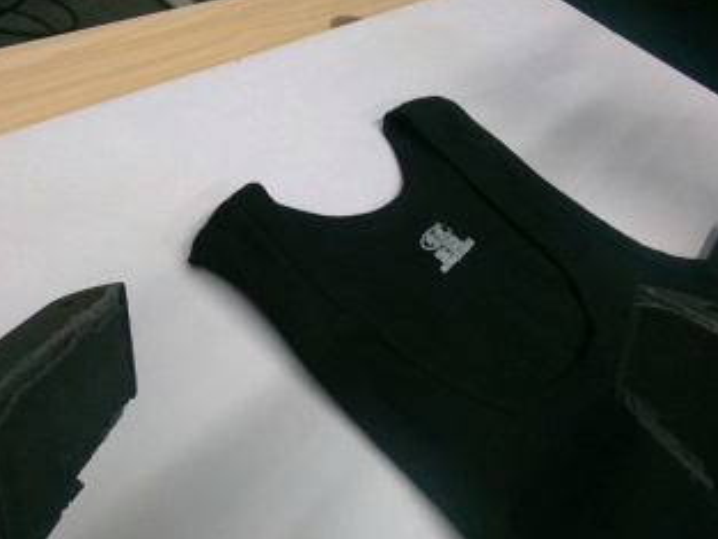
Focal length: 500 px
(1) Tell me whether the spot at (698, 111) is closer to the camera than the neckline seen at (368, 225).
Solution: nope
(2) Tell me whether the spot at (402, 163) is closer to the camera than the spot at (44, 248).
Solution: nope
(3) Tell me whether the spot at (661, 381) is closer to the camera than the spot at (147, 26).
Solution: yep
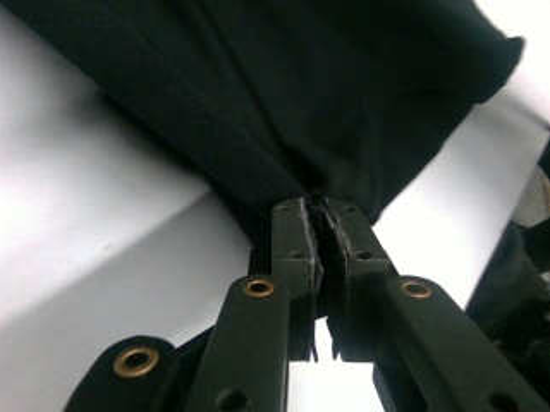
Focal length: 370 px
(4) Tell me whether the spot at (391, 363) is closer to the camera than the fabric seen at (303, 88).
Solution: yep
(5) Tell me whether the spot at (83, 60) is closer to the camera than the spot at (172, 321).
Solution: yep
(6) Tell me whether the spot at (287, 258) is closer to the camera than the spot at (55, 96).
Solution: yep
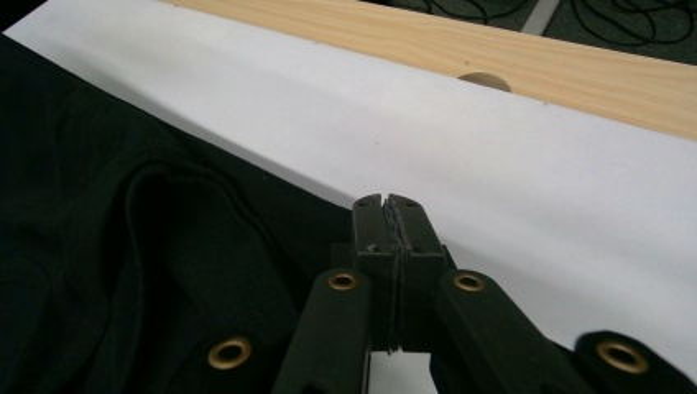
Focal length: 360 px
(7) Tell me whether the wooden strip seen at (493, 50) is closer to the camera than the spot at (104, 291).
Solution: nope
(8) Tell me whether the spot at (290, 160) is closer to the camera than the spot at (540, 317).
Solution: nope
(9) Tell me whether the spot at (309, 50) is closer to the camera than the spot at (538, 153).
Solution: nope
